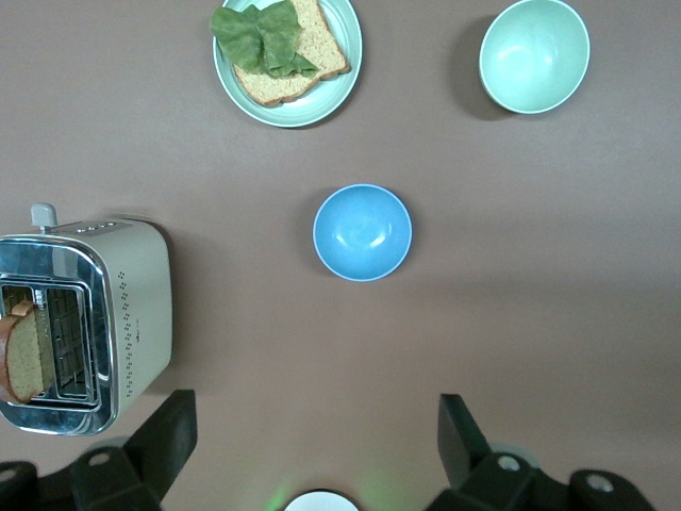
How far is the point at (664, 421) from me, looking through this camera (cm)?
=> 66.7
Give me the range from the camera to the point at (291, 78). (Unit: cm)
=> 55.5
Need depth of the point at (10, 265) from the camera. (Unit: cm)
=> 45.1
Which is further into the scene, the point at (35, 428) or the point at (216, 491)?
=> point at (216, 491)
